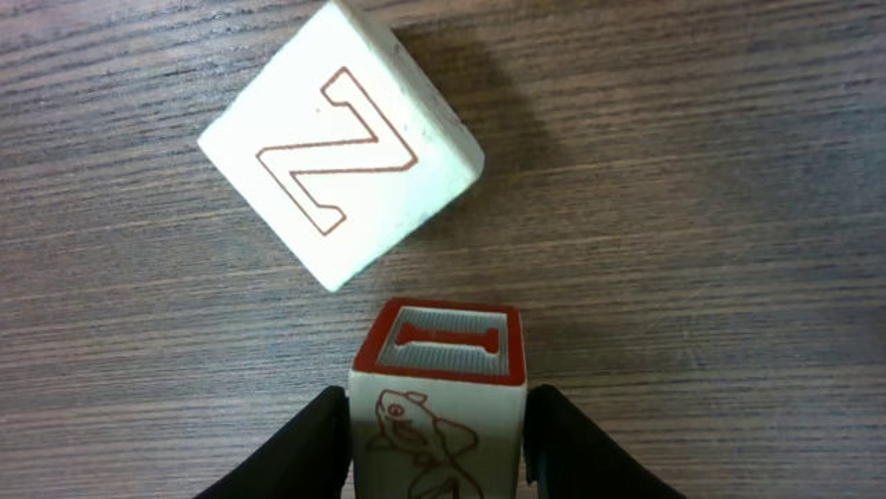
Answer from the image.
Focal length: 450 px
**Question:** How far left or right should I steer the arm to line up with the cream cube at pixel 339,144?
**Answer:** It comes to 0.013 m left.

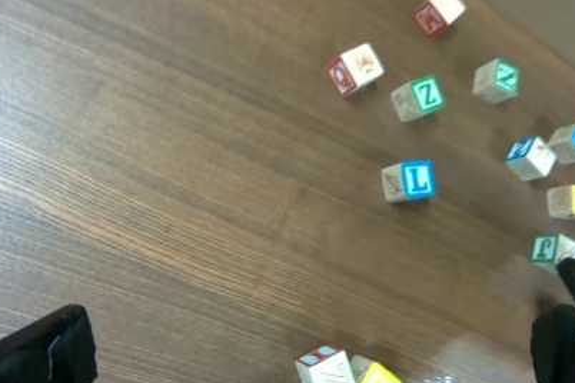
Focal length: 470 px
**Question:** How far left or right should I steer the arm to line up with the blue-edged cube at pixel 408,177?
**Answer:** It comes to 0.070 m right.

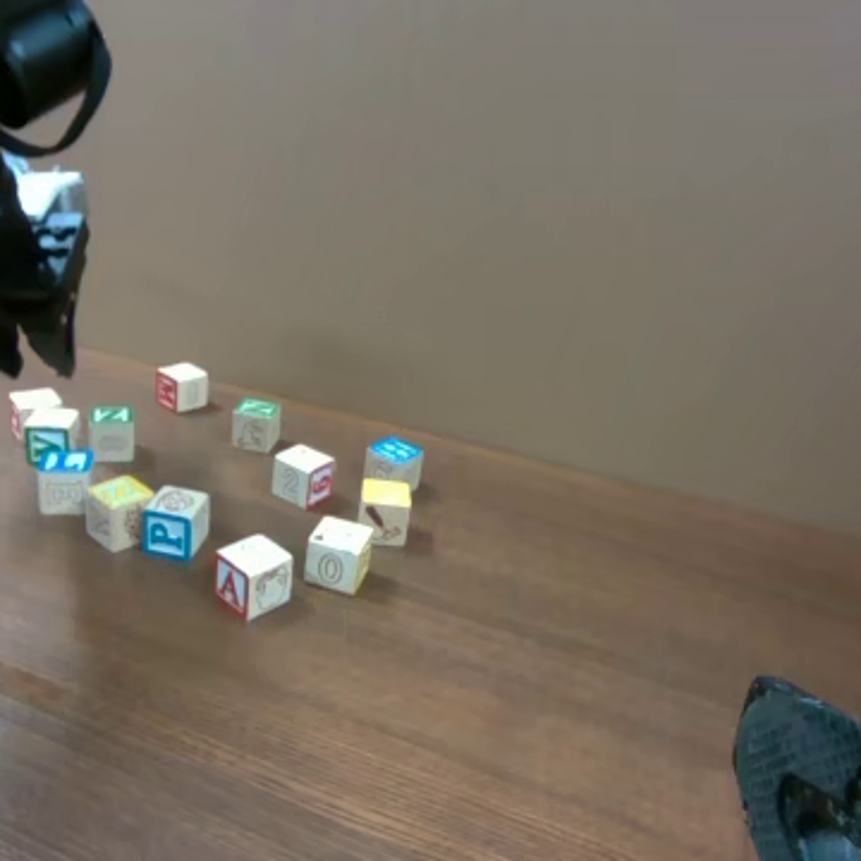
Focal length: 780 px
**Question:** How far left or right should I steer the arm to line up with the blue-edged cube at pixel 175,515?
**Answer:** It comes to 0.107 m left.

